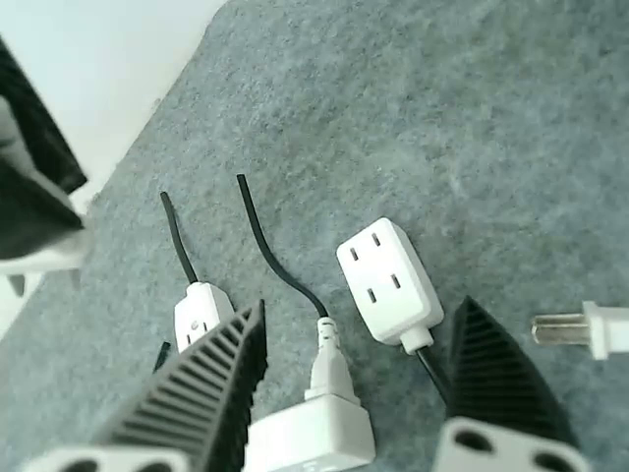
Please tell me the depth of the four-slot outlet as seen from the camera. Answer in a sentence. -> The depth of the four-slot outlet is 18 cm.
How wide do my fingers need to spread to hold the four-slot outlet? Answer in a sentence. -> The four-slot outlet is approximately 3 cm in width.
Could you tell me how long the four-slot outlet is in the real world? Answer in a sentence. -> Lengthwise, the four-slot outlet comes in at around 6 cm.
